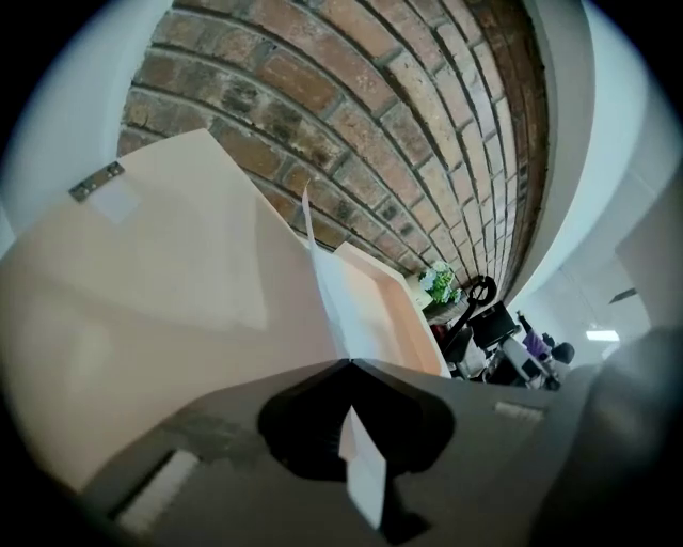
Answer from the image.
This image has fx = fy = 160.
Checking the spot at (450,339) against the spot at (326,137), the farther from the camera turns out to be the spot at (450,339).
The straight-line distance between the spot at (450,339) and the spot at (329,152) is 89.5 centimetres.
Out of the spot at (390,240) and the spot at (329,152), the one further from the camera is the spot at (390,240).
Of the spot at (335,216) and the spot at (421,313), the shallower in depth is the spot at (335,216).
